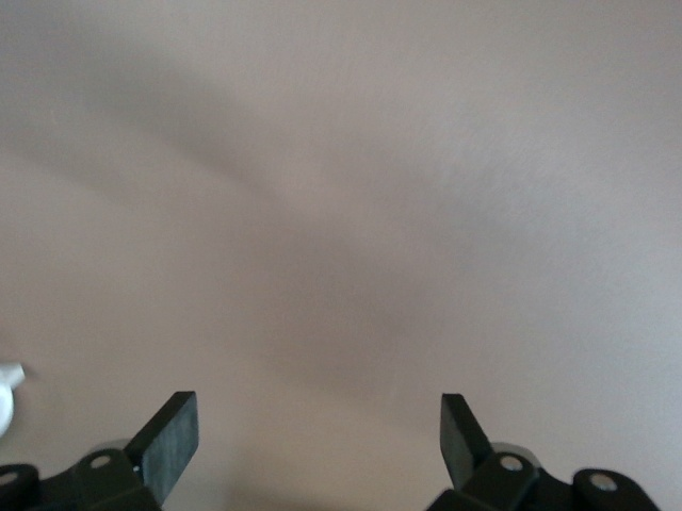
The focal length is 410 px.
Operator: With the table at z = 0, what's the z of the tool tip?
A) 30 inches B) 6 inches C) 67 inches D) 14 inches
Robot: B)
